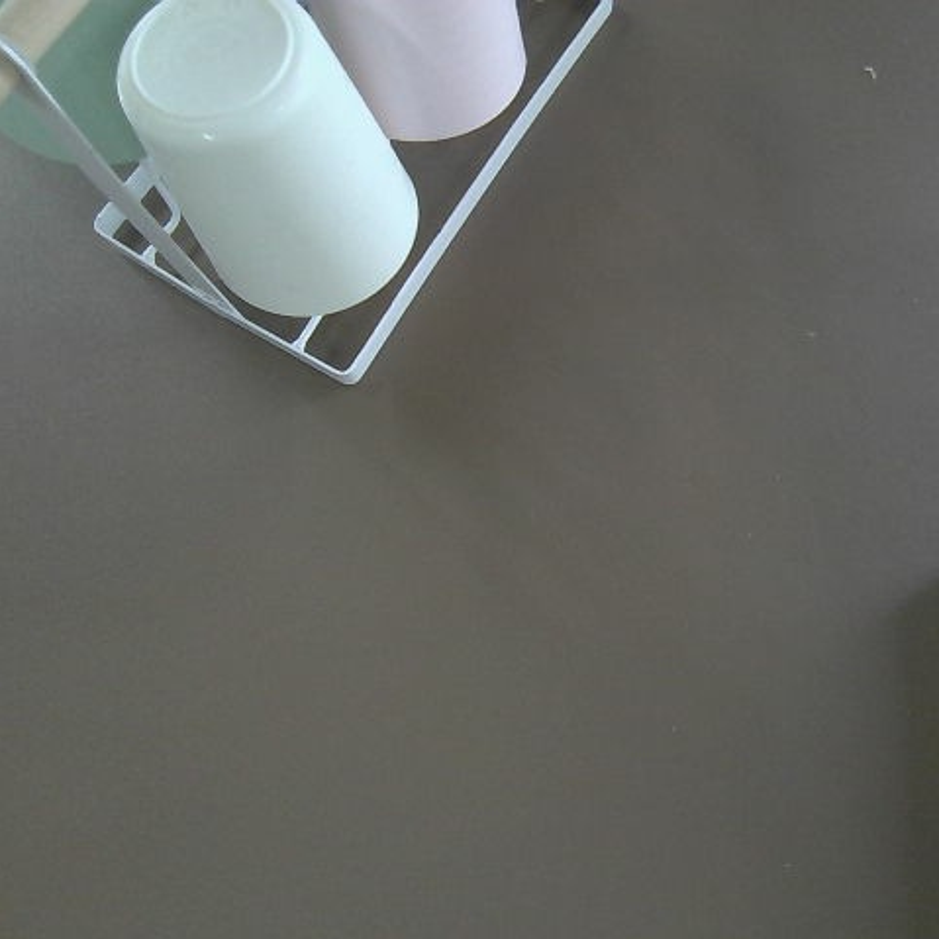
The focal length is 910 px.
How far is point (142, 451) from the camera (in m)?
0.392
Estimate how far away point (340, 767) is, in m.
0.368
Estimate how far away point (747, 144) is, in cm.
43.2
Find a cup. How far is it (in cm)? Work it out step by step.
Position in the image: (277, 165)
Edges: (177, 201), (357, 94)
Size in the image = sqrt((357 - 177)^2 + (201 - 94)^2) = 209 px
Real size: about 6.3 cm
Depth = focal length * real size / size in the image = 910 * 6.3 / 209 = 27.4 cm
